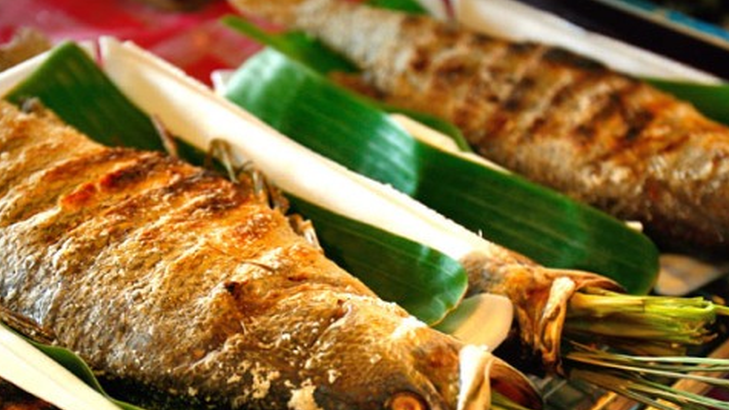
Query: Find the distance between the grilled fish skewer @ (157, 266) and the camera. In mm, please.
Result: About 494 millimeters
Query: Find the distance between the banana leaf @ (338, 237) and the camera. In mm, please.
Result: About 562 millimeters
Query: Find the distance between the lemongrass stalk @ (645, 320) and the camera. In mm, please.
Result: About 513 millimeters
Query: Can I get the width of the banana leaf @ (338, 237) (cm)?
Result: About 12.3 centimeters
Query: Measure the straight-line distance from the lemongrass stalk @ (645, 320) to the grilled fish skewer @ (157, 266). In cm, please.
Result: About 20.8 centimeters
